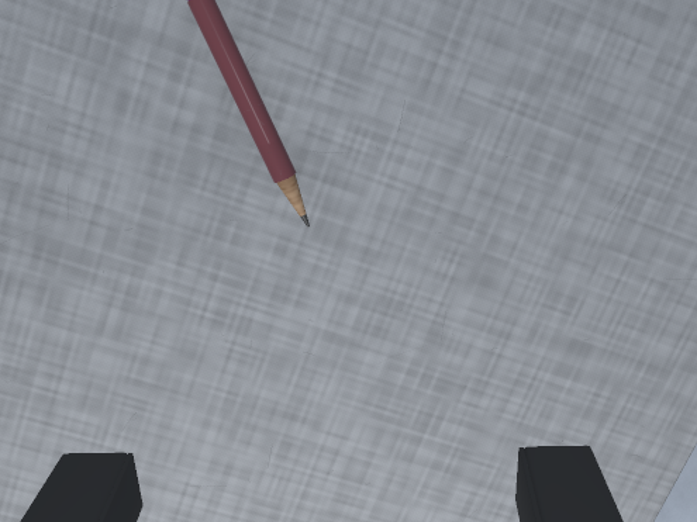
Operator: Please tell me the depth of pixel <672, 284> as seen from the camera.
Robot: 367 millimeters.
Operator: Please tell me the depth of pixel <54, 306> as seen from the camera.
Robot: 358 millimeters.
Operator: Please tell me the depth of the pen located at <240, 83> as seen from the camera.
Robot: 319 millimeters.
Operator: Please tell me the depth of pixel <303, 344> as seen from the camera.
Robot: 368 millimeters.
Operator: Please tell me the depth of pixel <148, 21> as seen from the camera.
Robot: 321 millimeters.
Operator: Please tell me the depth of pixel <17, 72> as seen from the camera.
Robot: 325 millimeters.
